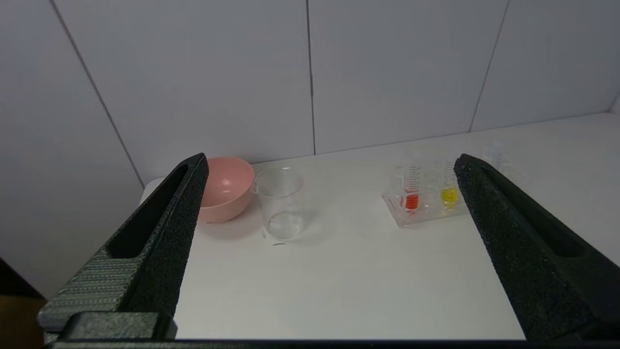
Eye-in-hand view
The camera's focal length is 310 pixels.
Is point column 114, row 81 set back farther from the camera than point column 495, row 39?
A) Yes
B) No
B

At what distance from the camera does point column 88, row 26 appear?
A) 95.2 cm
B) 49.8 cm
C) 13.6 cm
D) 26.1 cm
B

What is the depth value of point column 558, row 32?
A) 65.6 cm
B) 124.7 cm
A

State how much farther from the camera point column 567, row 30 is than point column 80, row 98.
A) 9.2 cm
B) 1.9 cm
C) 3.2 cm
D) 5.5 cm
A

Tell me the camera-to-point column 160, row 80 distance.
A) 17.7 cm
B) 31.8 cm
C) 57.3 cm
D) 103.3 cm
C

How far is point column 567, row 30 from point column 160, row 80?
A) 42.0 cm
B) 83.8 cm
B

